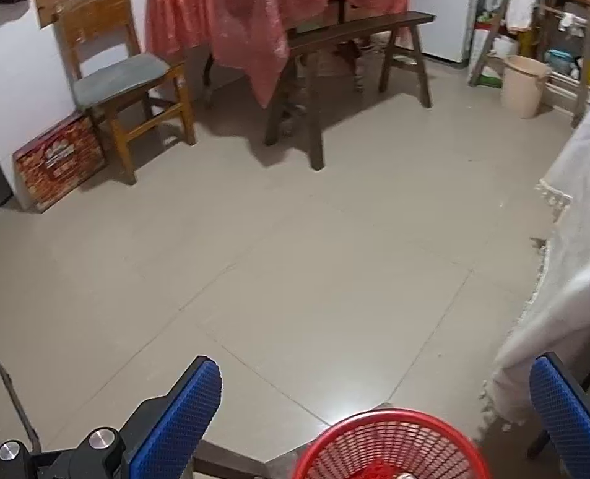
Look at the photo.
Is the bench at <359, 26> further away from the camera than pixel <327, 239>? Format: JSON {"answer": true}
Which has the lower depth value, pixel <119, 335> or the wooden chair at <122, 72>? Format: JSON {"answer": "pixel <119, 335>"}
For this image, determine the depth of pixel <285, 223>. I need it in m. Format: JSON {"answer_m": 1.112}
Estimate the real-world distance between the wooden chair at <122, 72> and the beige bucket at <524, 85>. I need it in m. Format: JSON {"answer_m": 1.655}
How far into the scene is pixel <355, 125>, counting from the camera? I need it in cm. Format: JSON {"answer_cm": 147.4}
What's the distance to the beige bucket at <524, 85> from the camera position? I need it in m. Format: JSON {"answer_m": 1.387}
